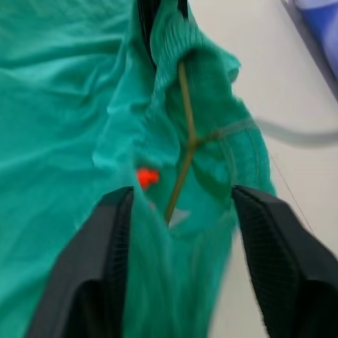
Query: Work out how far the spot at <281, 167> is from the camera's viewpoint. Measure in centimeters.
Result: 31.5 cm
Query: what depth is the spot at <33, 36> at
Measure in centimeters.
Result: 21.5 cm
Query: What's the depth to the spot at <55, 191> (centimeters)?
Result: 18.3 cm
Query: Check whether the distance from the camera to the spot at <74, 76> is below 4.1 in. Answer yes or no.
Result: No
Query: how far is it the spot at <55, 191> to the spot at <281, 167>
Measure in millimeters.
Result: 242 mm
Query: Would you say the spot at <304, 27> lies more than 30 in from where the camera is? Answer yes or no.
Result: No
